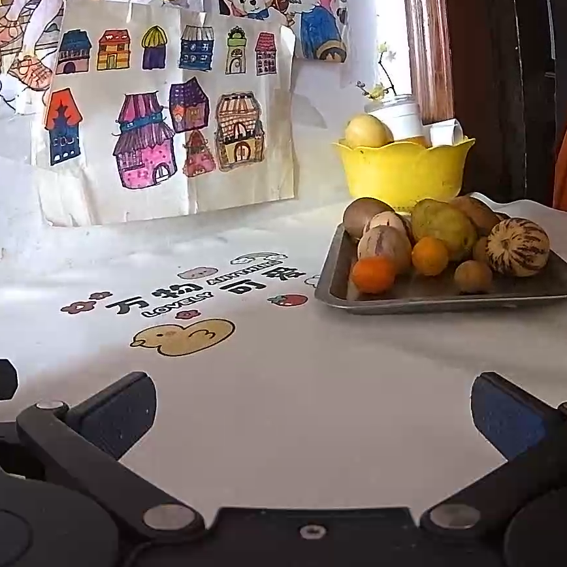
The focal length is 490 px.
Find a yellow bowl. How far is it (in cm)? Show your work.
Location: (400, 175)
Endpoints: (346, 178), (463, 174)
Apparent size = √((463 - 346)² + (178 - 174)²) = 117 px
True size ≈ 16.5 cm
Distance = focal length × true size / apparent size = 490 × 16.5 / 117 = 69.1 cm
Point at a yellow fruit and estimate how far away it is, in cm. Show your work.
Location: (364, 131)
Endpoints: (344, 131), (390, 130)
Apparent size = √((390 - 344)² + (131 - 130)²) = 46 px
True size ≈ 6.2 cm
Distance = focal length × true size / apparent size = 490 × 6.2 / 46 = 66.0 cm
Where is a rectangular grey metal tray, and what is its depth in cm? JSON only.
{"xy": [556, 275], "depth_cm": 35.8}
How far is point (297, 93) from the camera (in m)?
0.697
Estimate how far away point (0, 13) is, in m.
0.384
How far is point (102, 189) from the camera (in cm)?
50.5
